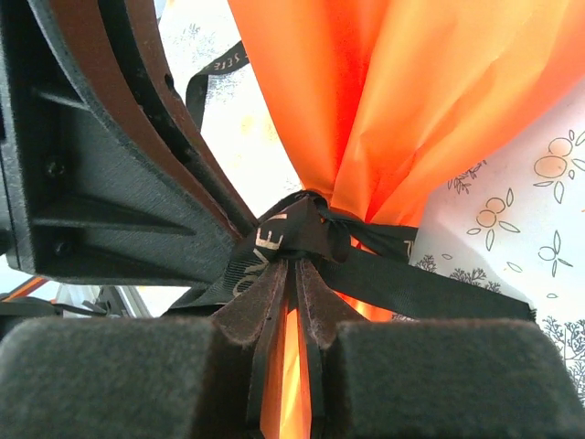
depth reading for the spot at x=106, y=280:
12.6 centimeters
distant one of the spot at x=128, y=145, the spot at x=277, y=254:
the spot at x=277, y=254
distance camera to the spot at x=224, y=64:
38.9 centimeters
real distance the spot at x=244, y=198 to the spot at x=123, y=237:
20.4 centimeters
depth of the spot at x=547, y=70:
13.1 centimeters
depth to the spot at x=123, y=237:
13.0 centimeters
